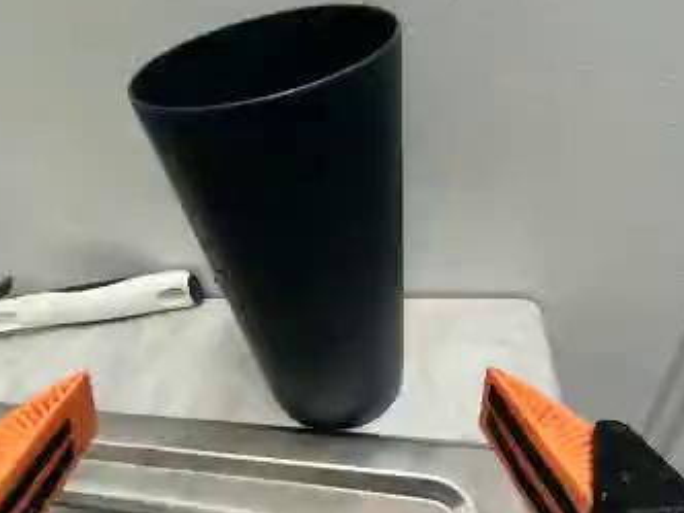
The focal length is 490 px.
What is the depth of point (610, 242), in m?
0.241
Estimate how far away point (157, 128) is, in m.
0.143
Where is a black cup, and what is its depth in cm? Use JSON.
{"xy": [270, 118], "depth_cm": 13.1}
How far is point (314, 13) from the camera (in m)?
0.180
